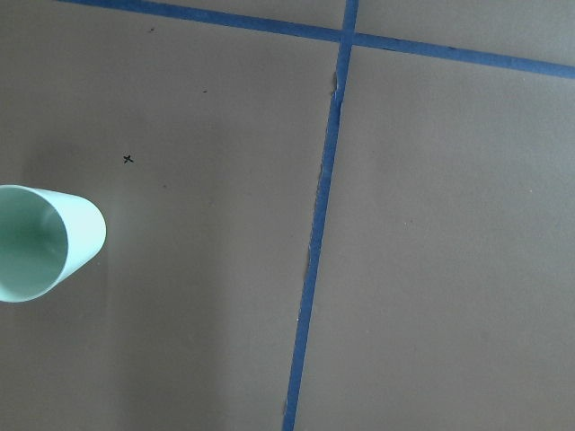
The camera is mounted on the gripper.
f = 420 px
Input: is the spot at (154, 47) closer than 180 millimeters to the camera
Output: no
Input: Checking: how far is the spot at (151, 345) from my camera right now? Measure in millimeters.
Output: 357 millimeters
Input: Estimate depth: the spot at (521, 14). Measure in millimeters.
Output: 344 millimeters
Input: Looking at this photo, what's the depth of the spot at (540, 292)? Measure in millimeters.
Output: 363 millimeters
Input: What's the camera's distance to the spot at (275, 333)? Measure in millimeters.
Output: 360 millimeters
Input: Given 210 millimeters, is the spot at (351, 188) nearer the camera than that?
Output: no
